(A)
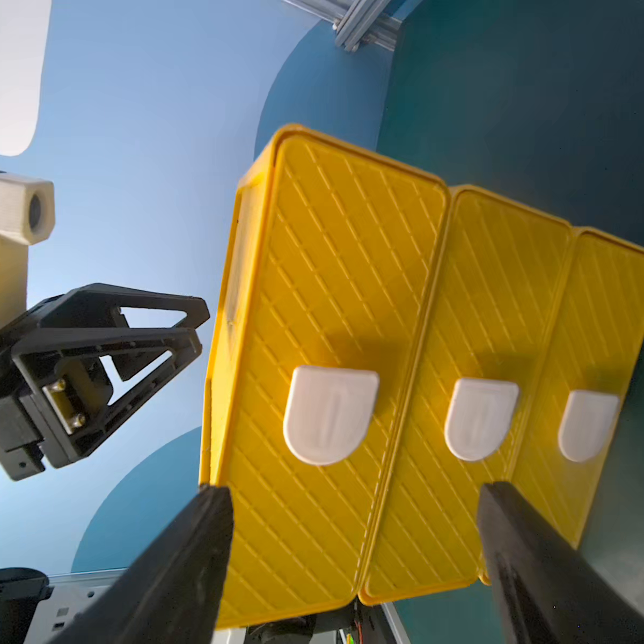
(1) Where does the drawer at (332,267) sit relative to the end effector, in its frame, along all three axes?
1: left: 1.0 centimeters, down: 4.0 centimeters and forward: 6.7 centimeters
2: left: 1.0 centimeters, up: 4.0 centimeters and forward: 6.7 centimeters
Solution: 2: left: 1.0 centimeters, up: 4.0 centimeters and forward: 6.7 centimeters
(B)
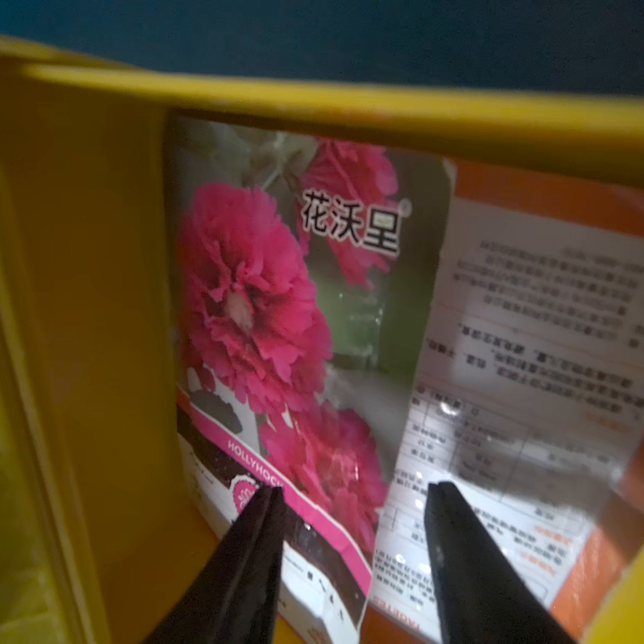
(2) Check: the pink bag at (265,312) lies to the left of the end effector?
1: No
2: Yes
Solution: 2: Yes
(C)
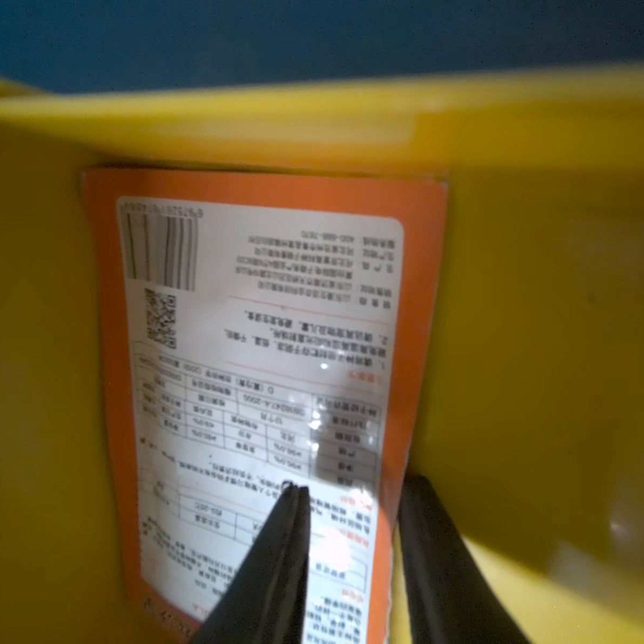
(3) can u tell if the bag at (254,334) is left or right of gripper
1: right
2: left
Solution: 2: left
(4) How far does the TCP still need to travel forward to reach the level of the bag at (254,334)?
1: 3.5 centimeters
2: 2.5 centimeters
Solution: 2: 2.5 centimeters
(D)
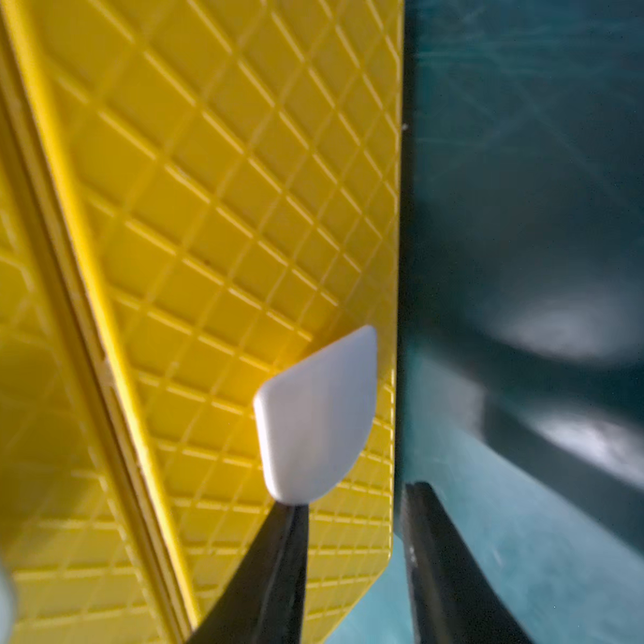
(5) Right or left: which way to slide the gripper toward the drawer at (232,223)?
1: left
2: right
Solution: 1: left
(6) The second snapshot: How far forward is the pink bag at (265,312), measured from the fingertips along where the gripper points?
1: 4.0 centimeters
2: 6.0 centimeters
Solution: 1: 4.0 centimeters
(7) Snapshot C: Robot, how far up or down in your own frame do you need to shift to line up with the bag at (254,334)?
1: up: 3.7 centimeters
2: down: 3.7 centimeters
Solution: 1: up: 3.7 centimeters
